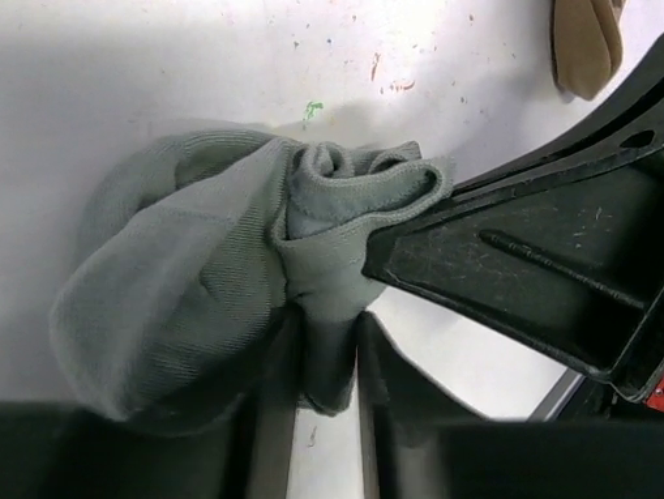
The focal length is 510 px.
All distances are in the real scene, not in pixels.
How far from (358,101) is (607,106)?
0.077m

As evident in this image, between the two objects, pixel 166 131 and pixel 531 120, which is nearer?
pixel 166 131

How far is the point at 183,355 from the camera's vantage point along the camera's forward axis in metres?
0.113

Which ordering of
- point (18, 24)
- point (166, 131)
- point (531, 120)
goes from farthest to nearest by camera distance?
point (531, 120), point (166, 131), point (18, 24)

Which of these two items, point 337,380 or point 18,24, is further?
point 337,380

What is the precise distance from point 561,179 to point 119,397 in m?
0.118

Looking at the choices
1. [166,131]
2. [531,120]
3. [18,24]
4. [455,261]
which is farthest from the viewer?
[531,120]

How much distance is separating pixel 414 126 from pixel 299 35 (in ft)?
0.197

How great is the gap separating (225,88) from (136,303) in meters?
0.060

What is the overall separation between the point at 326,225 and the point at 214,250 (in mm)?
29

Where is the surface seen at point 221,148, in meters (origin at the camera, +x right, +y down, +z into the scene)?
(-0.027, -0.025, 0.128)

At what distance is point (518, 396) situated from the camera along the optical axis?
0.299 m

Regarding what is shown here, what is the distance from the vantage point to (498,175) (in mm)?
148

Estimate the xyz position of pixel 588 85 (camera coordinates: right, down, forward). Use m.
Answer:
(0.129, -0.082, 0.253)

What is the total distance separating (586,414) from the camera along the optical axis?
14.35 inches

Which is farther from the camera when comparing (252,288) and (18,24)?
(252,288)

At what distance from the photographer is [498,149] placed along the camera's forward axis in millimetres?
235

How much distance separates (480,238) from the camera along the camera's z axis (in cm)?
13.9

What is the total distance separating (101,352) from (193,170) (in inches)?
1.88

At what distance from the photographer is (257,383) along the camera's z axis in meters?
0.089

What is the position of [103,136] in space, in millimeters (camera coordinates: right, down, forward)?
(-49, -24, 111)

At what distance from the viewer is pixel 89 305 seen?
0.099 m

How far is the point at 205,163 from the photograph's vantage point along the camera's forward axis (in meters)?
0.126
